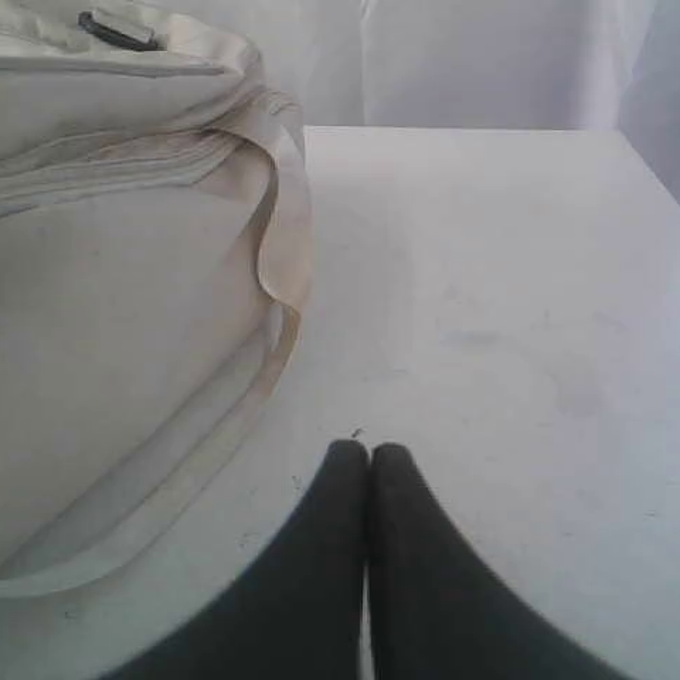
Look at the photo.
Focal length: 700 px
[request] If a pan meant to centre the bag at (114, 218) went the wrong way, which edge of the view would the bag at (114, 218) drift toward, right or left?
[reply] left
[request] Drag the bag at (114, 218) horizontally toward the nearest side edge of the frame. Which of its sides is at the back, right or left?
[reply] right
[request] A hand reaching in from which edge of the photo is more likely to knock the strap at (211, 454), left or right?
[reply] left
